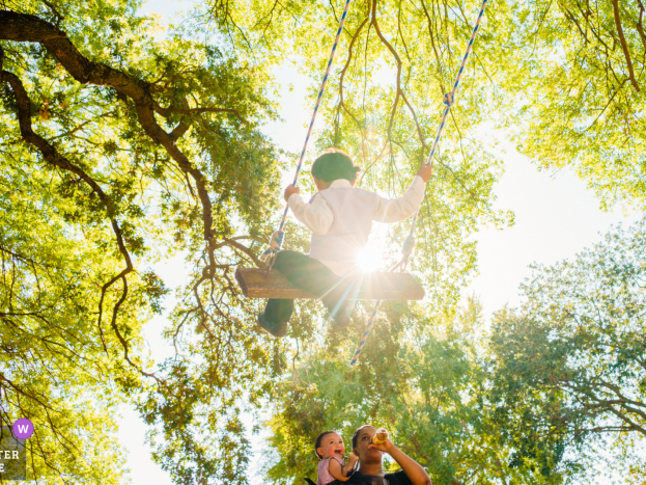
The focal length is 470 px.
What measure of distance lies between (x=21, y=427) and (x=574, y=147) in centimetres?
1154

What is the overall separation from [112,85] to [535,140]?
7.35 meters

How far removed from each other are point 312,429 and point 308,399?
0.44 meters

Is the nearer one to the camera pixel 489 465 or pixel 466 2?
pixel 466 2

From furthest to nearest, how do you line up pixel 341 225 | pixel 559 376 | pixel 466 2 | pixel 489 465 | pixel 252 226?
pixel 489 465
pixel 559 376
pixel 466 2
pixel 252 226
pixel 341 225

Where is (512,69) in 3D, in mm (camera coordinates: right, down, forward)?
(3449, -3148, 8629)

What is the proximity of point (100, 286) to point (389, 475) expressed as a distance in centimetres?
705

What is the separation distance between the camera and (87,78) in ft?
17.2

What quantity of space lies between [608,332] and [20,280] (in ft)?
44.9

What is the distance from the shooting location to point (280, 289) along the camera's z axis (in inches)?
126

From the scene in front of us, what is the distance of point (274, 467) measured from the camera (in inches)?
630

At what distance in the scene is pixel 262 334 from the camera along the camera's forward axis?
7.54 meters

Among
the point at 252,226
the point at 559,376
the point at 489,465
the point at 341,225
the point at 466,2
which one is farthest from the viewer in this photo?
the point at 489,465

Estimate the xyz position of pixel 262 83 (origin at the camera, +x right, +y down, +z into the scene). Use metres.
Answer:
(-1.06, -2.79, 8.34)

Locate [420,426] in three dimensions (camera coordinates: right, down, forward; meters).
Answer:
(2.99, 5.64, 14.56)

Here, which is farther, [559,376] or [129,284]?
[559,376]

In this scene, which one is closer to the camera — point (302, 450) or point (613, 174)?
point (302, 450)

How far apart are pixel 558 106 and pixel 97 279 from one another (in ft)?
30.2

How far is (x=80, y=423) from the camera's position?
11.8 m

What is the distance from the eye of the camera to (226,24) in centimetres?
706

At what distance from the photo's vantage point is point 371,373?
704 cm

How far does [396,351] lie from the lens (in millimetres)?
7088

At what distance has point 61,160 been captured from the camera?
6.21 meters
